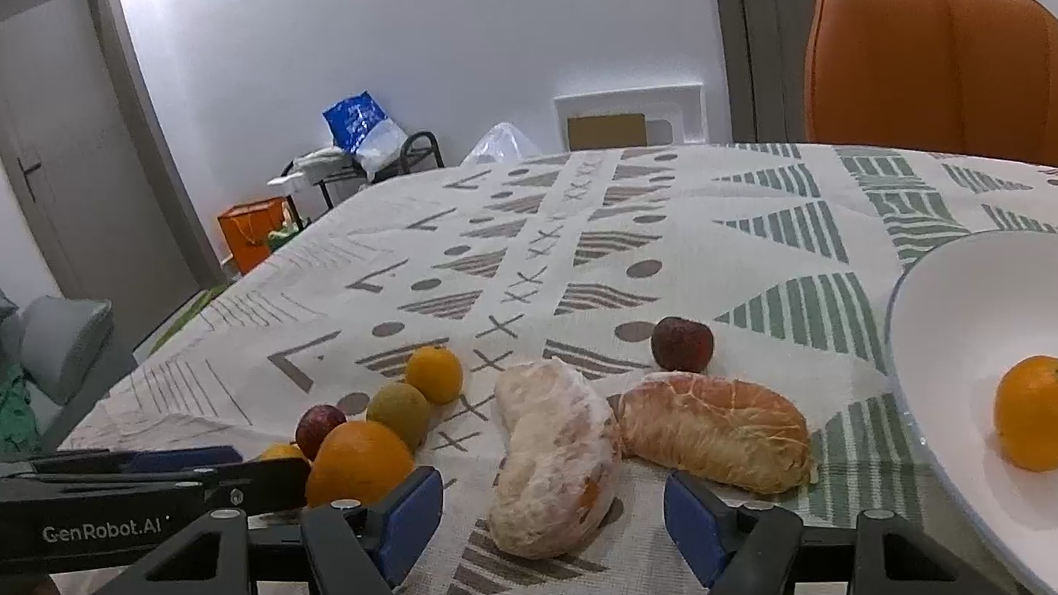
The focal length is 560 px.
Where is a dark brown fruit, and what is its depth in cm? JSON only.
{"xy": [681, 342], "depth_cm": 21.3}
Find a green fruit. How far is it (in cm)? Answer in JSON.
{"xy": [399, 406], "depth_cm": 21.2}
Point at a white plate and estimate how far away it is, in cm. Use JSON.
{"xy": [995, 299], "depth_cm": 17.9}
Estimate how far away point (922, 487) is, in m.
0.148
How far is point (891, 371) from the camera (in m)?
0.145
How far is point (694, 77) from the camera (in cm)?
146.2
